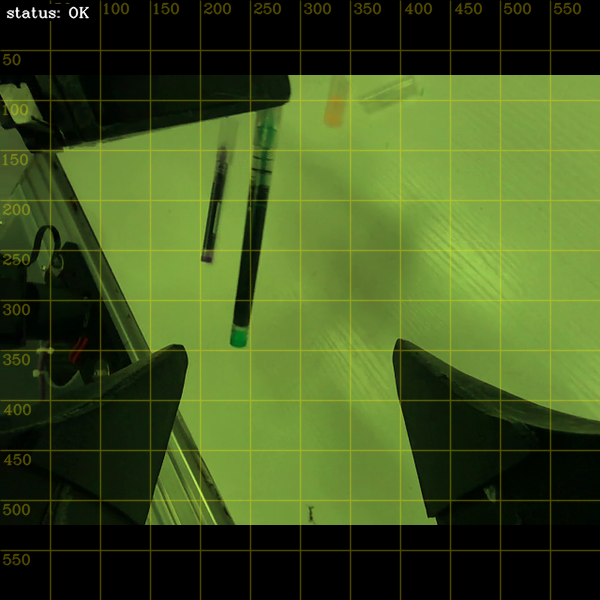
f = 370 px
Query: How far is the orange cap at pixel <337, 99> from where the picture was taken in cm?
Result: approximately 30.0 cm
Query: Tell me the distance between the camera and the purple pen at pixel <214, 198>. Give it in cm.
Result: approximately 35.0 cm
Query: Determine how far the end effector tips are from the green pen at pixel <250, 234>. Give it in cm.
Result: approximately 6.0 cm
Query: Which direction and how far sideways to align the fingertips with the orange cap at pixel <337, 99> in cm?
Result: right by 3.5 cm
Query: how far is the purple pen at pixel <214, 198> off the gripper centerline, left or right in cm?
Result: left by 7.7 cm
